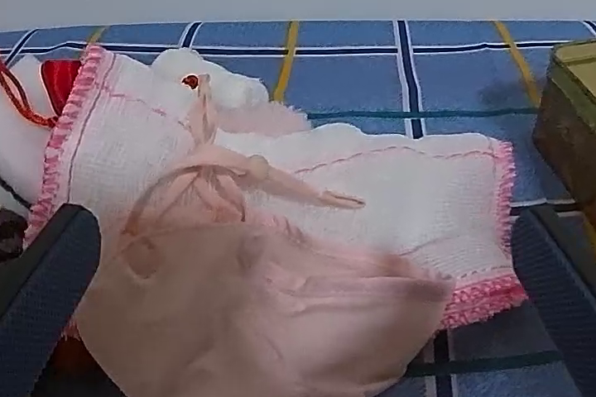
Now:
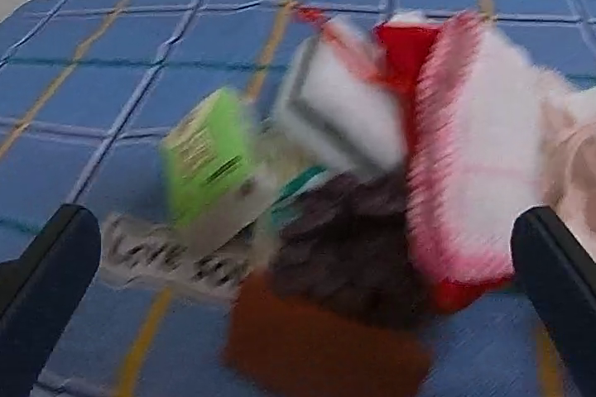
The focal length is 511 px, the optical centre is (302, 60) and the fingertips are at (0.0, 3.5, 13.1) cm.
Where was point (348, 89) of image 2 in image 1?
[4, 130]
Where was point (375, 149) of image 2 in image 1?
[21, 187]
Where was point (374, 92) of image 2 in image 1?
[28, 132]
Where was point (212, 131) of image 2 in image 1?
out of view
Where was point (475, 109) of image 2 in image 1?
[88, 149]
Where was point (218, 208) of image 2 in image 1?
out of view
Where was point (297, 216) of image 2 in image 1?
out of view
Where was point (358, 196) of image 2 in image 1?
out of view
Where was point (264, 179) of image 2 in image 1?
out of view
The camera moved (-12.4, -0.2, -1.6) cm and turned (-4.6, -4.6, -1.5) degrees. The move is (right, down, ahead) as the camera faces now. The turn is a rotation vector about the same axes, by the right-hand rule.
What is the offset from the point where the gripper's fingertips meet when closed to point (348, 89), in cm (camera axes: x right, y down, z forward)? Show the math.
Match in image 1: (4, 130)
Lens distortion: too large to triangulate
Depth by eye ~ 20.4 cm
Right of the camera = (x - centre x) * depth / focal length = (348 - 302) * 20.4 / 511 = 1.8 cm
Down from the camera = (y - centre y) * depth / focal length = (89 - 60) * 20.4 / 511 = 1.2 cm
From the fingertips = (right, down, depth) - fingertips = (1.8, 1.2, 20.4) - (0.0, 3.5, 13.1) = (1.8, -2.3, 7.3) cm
Is that point where the fingertips would close? no
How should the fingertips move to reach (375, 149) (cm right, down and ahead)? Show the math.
Match in image 1: (21, 187)
Lens distortion: too large to triangulate
Depth by eye ~ 20.1 cm
Right of the camera = (x - centre x) * depth / focal length = (375 - 302) * 20.1 / 511 = 2.9 cm
Down from the camera = (y - centre y) * depth / focal length = (149 - 60) * 20.1 / 511 = 3.5 cm
From the fingertips = (right, down, depth) - fingertips = (2.9, 3.5, 20.1) - (0.0, 3.5, 13.1) = (2.9, 0.0, 7.0) cm
Is that point where the fingertips would close? no
